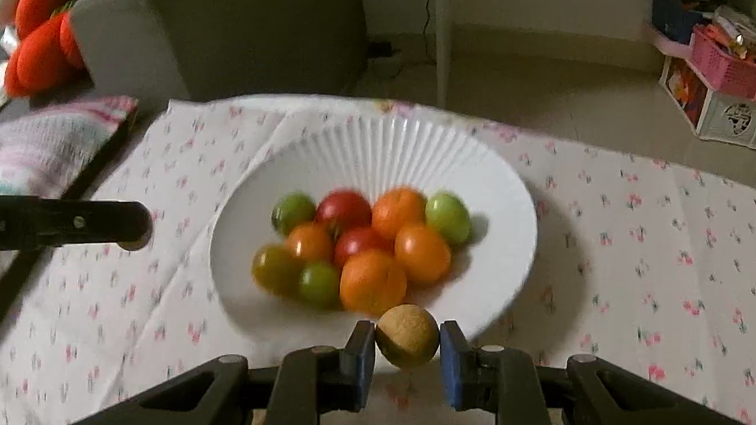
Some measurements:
(1) What distance is the white ribbed plate @ (367,155) from the camera at (millimetres)?
Solution: About 327 mm.
(2) Edge to edge, how wide is the tan fruit @ (405,330) (millimetres)?
Solution: roughly 20 mm
(3) For this image, determine the depth of the pink basket @ (731,76). Measure in millimetres.
Solution: Looks like 735 mm.
